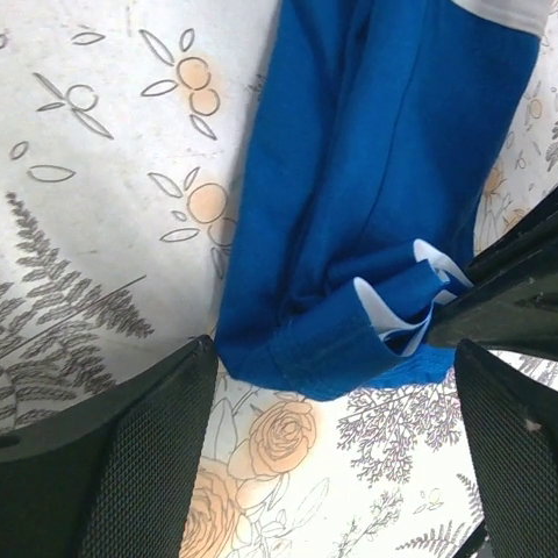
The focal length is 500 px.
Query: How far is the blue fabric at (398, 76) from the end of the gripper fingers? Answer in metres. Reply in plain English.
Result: roughly 0.091m
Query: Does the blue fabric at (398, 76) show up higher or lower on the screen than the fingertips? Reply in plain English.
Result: The blue fabric at (398, 76) is higher in the image.
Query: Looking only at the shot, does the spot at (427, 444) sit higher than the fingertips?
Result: no
